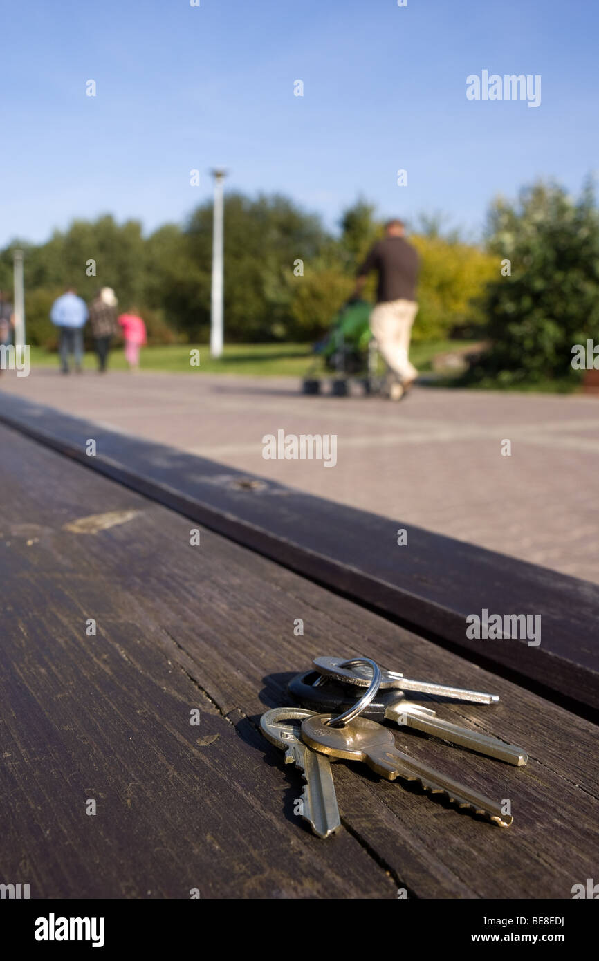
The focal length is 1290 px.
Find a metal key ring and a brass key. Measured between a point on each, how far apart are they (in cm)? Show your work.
Metal key ring: pixel (364, 697), depth ≈ 34.6 cm
Brass key: pixel (392, 760), depth ≈ 34.3 cm
Gap in the image plane ≈ 1.8 cm
Depth gap = 34.6 − 34.3 = 0.3 cm
Distance = √(gap in the image plane² + depth gap²) = √(1.8² + 0.3²) = 1.8 cm
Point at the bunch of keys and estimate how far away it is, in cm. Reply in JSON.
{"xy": [370, 736], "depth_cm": 34.8}
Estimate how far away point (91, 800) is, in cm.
34.0
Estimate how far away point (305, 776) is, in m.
0.342
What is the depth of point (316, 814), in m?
0.338
